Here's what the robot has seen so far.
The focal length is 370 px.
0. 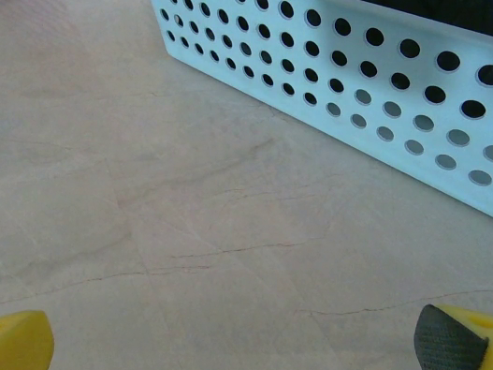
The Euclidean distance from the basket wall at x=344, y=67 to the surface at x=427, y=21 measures 4.1 cm.
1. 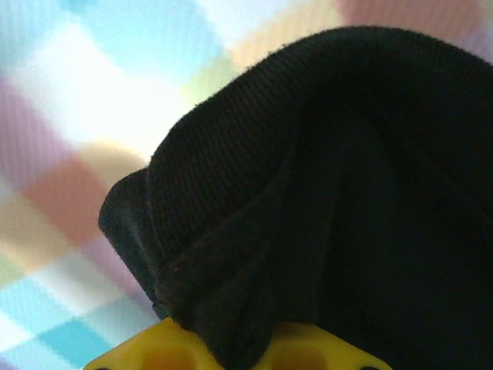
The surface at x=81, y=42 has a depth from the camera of 29.5 cm.
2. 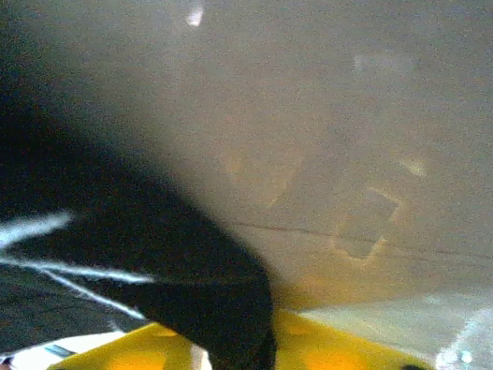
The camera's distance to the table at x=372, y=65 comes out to 2.9 cm.
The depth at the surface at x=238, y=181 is 4.8 cm.
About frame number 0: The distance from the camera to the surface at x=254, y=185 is 20.1 cm.
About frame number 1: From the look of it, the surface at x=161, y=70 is 30.7 cm from the camera.
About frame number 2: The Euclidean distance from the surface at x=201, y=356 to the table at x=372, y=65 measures 6.4 cm.
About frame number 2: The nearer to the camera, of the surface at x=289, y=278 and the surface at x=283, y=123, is the surface at x=283, y=123.
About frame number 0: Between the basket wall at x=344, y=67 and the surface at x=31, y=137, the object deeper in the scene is the surface at x=31, y=137.
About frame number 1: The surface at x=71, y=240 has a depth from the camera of 40.2 cm.
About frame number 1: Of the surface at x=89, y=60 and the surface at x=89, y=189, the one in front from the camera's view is the surface at x=89, y=60.
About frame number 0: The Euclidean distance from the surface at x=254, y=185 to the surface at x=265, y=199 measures 1.1 cm.
